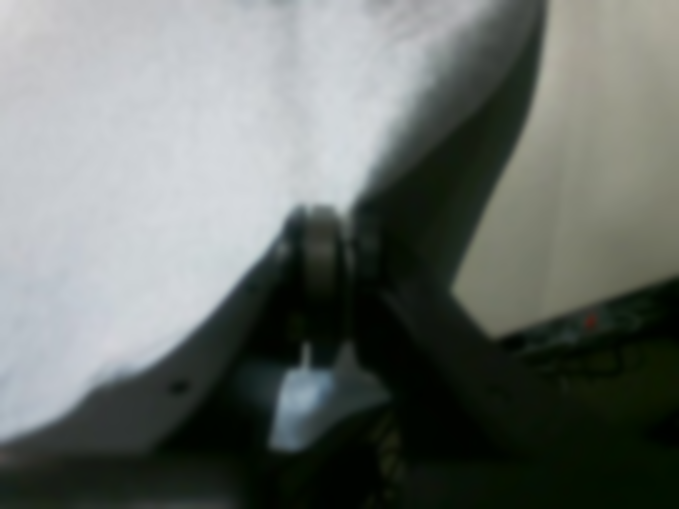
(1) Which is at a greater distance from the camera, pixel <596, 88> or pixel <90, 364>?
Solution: Looks like pixel <90, 364>.
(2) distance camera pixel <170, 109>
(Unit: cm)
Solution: I'd estimate 20.1 cm.
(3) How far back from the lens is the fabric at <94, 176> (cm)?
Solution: About 21.9 cm from the camera.
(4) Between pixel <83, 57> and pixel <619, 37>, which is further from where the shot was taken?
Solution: It would be pixel <83, 57>.
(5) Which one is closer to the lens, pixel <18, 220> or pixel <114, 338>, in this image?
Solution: Pixel <114, 338> is the nearer one.
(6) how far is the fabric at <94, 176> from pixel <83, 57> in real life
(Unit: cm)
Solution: About 7.8 cm, straight-line.
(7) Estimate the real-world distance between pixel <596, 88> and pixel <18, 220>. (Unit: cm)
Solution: Just about 31.1 cm.
